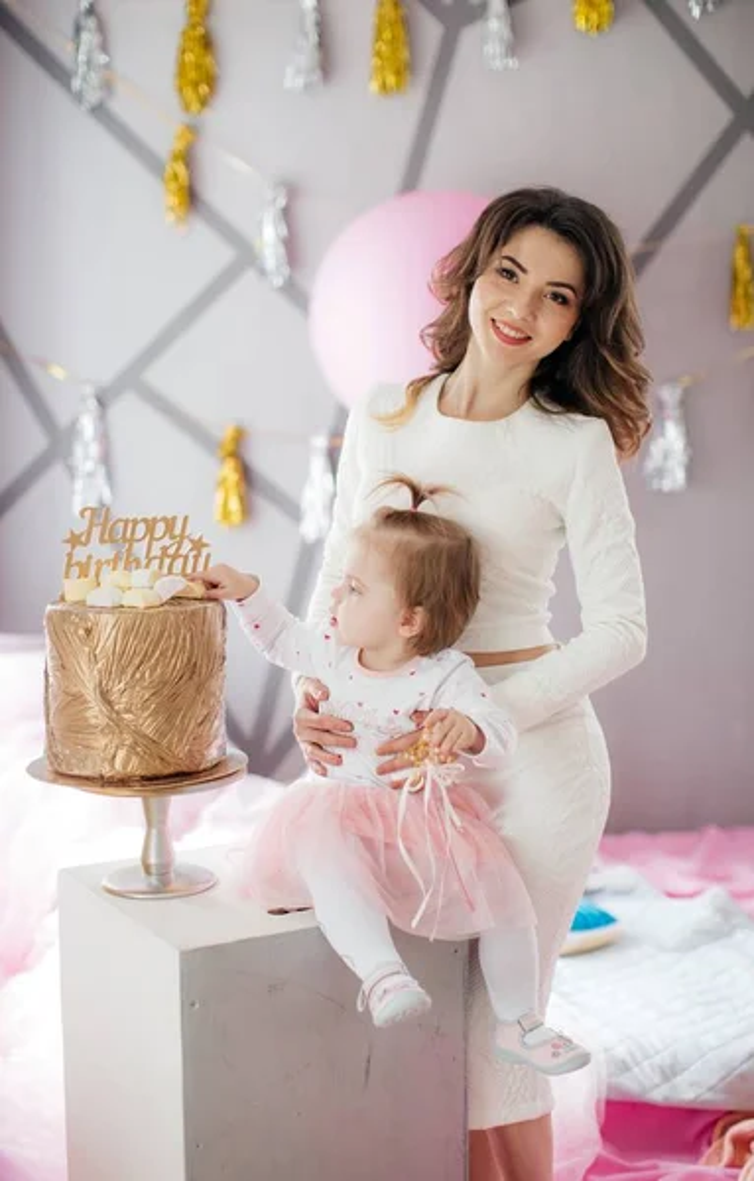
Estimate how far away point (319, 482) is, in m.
3.547
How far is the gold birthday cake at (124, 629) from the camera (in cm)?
168.2
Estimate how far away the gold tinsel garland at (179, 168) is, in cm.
348.4
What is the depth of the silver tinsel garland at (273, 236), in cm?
347.7
